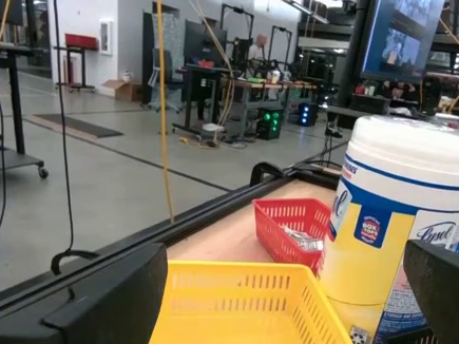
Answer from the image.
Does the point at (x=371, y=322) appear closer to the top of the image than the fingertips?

No.

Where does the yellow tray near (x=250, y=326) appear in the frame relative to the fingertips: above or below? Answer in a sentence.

In the frame, the yellow tray near (x=250, y=326) is below the fingertips.

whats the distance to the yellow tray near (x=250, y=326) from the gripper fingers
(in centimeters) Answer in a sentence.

Distance from the claw tips to the yellow tray near (x=250, y=326) is estimated at 25 cm.

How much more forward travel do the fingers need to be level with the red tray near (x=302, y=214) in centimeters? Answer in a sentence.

Ignoring sideways offset, the red tray near (x=302, y=214) is ahead of the fingertips along the gripper's axis by 40 cm.

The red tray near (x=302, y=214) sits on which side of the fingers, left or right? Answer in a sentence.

To line up with the red tray near (x=302, y=214), the gripper must shift right.

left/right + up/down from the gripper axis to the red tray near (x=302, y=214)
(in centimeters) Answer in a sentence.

To line the gripper up with the red tray near (x=302, y=214) in its own frame, it should move 7 cm to the right and 16 cm down.

